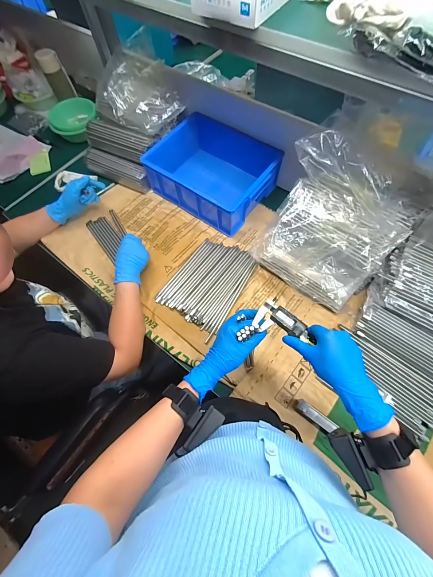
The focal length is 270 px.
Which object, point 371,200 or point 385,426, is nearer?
point 385,426

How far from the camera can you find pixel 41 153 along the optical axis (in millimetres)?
972

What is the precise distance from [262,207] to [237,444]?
652 millimetres

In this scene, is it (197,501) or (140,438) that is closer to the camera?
(197,501)

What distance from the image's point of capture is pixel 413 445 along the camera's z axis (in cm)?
31.9

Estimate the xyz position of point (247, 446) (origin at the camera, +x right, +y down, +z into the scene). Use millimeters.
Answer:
(42, 216, 368)

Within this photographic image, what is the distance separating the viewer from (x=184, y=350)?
0.661m

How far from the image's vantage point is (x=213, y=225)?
81.0 cm

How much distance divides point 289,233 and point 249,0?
1.311 ft

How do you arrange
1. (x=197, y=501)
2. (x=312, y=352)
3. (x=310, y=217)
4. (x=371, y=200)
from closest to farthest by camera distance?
(x=197, y=501)
(x=312, y=352)
(x=371, y=200)
(x=310, y=217)

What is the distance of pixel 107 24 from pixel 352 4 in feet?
2.593

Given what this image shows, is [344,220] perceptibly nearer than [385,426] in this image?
No

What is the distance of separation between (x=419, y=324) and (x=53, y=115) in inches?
51.46

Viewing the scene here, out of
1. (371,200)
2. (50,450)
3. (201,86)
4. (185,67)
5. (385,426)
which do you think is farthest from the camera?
(185,67)

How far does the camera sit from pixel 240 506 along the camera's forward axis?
0.190 meters

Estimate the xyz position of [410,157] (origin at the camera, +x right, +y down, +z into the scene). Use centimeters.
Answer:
(38.7, -26.2, 53.8)

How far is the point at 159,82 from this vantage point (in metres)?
0.802

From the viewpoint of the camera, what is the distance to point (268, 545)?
17.2 centimetres

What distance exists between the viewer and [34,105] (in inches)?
43.38

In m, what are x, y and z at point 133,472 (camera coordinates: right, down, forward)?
(-0.098, 0.216, 0.318)

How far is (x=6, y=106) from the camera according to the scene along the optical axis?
3.577 ft

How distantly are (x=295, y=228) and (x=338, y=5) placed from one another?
1.192 feet

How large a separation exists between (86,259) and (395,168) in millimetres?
795
